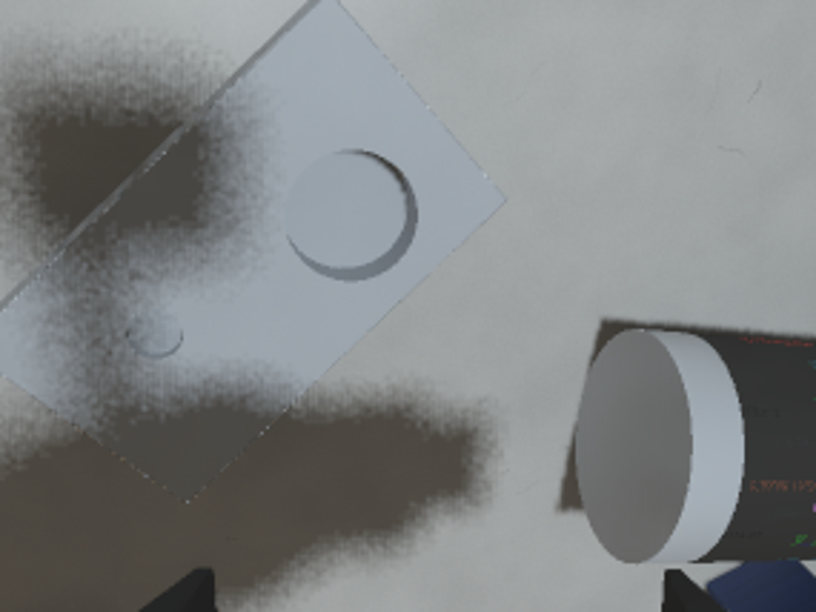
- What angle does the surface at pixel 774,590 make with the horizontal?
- 90 degrees
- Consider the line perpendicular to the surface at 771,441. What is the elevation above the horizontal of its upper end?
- 60 degrees
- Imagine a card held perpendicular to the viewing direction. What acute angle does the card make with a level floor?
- 23 degrees
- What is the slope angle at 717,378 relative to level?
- 60 degrees
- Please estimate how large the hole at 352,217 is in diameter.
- 0.032m
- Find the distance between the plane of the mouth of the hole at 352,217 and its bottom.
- 0.012m
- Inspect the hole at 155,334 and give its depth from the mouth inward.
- 0.004m
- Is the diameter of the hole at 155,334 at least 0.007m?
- yes
